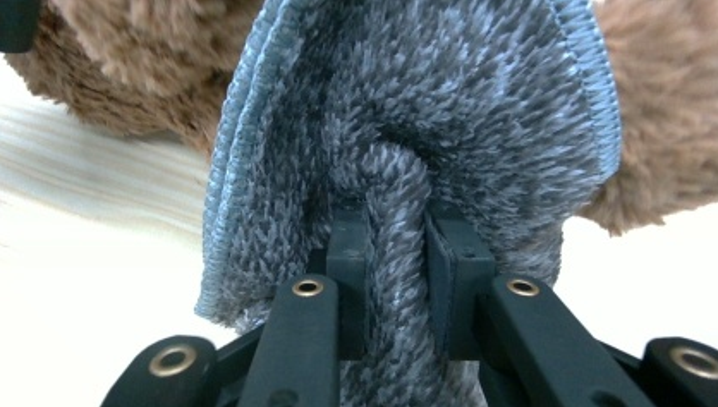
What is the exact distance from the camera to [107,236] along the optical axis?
0.627 ft

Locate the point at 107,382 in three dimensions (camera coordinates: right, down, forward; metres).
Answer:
(-0.108, 0.077, 0.159)

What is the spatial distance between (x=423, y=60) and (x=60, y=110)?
0.254m

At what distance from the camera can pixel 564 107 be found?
7.2 centimetres

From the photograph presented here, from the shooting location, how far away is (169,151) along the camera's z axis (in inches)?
8.60

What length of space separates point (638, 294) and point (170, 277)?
0.234m

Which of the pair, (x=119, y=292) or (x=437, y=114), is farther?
(x=119, y=292)

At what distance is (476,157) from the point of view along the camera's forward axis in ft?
0.277

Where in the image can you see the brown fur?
[117, 76]

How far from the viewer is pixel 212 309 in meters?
0.102

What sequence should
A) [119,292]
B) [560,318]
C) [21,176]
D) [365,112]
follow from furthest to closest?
[21,176]
[119,292]
[365,112]
[560,318]

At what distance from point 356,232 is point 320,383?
0.040m

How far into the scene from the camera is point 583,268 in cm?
19.4

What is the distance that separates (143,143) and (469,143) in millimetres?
207

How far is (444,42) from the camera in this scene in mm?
73

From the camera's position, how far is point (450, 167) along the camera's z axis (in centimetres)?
9.0

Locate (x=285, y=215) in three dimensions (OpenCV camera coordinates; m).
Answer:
(-0.018, 0.003, 0.090)

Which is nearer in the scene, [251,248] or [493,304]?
[493,304]
